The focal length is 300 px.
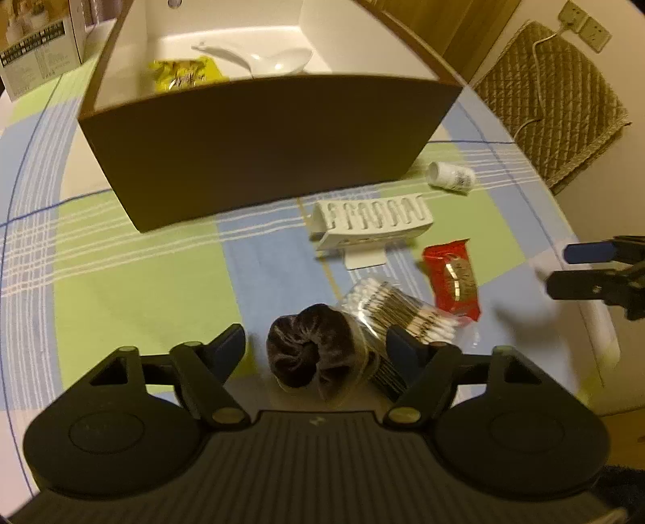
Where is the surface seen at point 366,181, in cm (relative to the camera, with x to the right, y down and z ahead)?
(4.4, -6.6, 25.9)

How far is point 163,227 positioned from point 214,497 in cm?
20.7

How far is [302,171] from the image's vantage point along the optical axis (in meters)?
0.21

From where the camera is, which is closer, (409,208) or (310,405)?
(310,405)

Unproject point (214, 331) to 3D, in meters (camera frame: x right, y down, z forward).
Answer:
(-0.067, 0.049, 0.185)

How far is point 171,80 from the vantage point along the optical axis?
0.25 m

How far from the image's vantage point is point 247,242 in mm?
217

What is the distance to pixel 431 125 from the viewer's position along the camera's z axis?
20.7 centimetres

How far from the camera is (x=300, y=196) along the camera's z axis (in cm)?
24.5

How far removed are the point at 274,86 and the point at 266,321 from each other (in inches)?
5.65

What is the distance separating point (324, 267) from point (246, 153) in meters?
0.10

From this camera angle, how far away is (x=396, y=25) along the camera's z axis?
0.697ft

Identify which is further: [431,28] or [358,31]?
[431,28]

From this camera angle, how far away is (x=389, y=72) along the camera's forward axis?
0.24m

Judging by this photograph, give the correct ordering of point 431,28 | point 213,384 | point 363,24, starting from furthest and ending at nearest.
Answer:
point 431,28, point 363,24, point 213,384

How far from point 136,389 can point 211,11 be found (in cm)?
46.7

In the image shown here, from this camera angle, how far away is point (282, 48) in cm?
34.1
